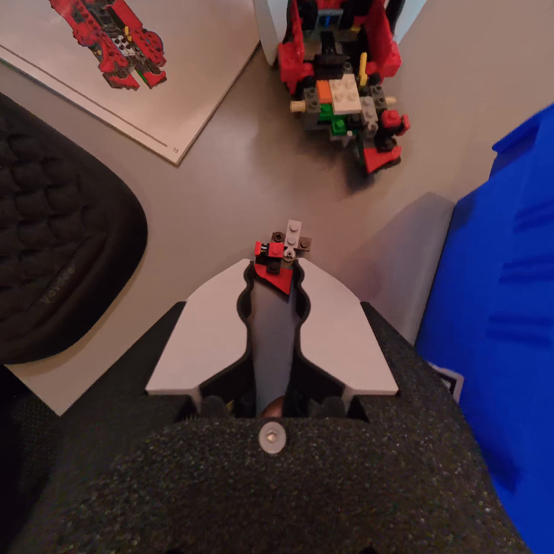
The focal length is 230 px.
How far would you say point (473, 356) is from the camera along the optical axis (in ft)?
0.33

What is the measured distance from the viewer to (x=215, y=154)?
152 millimetres

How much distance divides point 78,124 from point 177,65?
75 millimetres

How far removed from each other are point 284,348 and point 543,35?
0.969ft

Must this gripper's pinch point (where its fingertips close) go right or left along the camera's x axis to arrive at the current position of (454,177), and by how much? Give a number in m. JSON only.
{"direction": "right", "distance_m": 0.124}

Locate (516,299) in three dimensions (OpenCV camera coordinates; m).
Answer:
(0.093, 0.009, 0.090)

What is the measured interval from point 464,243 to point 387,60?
11.4 cm

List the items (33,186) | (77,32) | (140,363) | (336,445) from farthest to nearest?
(77,32)
(33,186)
(140,363)
(336,445)

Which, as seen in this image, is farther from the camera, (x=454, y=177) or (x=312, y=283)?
(x=454, y=177)

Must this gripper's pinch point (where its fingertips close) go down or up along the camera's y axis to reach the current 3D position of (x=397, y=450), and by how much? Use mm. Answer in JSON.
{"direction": "down", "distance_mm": 45}

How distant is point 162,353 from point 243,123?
0.15 meters

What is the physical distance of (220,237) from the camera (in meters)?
0.15

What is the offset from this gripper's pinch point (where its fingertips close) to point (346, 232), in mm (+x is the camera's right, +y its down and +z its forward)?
(47, -20, 9)

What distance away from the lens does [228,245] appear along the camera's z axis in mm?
148

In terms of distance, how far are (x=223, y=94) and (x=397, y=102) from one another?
12.0 cm

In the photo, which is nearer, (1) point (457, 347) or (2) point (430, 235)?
(1) point (457, 347)

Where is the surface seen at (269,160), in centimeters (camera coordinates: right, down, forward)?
(-0.5, -7.7, 15.4)

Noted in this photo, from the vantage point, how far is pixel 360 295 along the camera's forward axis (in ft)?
0.49

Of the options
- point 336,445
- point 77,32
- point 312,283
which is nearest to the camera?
point 336,445

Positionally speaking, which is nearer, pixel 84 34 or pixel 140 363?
pixel 140 363

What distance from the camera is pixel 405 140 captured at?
16.0 cm

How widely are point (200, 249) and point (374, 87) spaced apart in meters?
0.14

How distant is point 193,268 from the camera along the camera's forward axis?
5.74 inches

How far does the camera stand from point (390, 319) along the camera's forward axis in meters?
0.15

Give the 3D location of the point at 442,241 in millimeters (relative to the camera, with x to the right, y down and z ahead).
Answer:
(111, -24, 156)

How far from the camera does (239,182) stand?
5.96 inches

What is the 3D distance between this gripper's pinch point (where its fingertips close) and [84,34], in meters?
0.19
